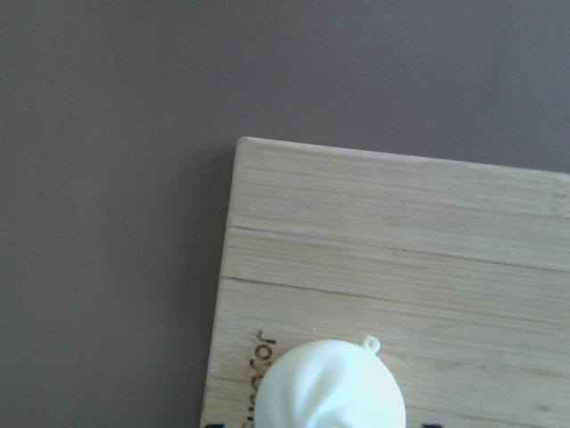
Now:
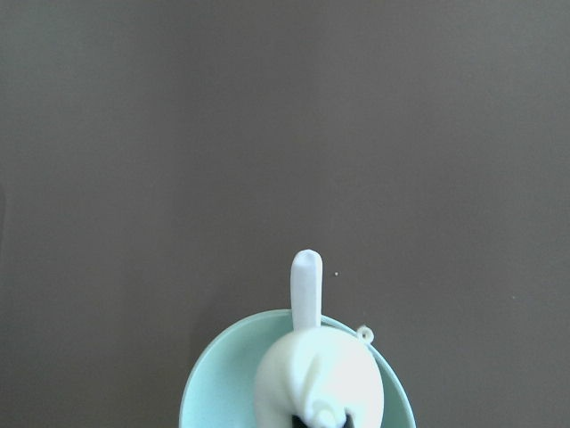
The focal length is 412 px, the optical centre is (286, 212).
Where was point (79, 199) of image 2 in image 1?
out of view
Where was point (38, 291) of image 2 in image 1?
out of view
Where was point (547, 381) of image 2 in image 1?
[6, 316]
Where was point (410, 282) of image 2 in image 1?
out of view
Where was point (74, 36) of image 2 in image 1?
out of view
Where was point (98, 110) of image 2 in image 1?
out of view
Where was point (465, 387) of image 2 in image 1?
out of view
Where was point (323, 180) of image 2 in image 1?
out of view
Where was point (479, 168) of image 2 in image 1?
out of view
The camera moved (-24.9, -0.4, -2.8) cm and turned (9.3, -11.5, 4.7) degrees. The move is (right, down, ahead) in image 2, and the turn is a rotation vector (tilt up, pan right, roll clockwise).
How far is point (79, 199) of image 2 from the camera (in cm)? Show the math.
Match in image 1: out of view, so can't triangulate
Estimated depth: about 35.4 cm
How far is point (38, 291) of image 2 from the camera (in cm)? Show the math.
Match in image 1: out of view, so can't triangulate
Estimated depth: about 35.2 cm
